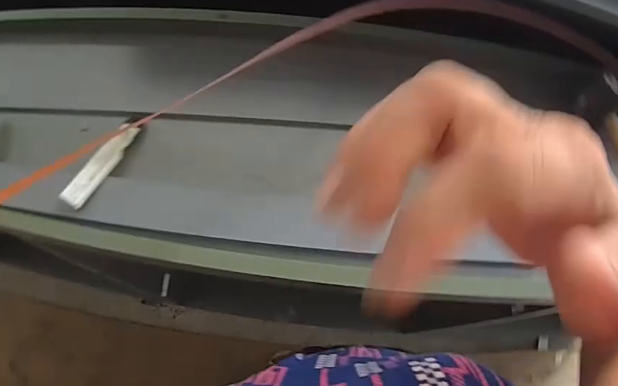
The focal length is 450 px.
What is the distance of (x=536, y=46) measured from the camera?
17.92 inches

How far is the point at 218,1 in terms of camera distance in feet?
2.152

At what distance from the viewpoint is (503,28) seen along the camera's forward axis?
17.51 inches

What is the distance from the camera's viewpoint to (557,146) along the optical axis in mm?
112
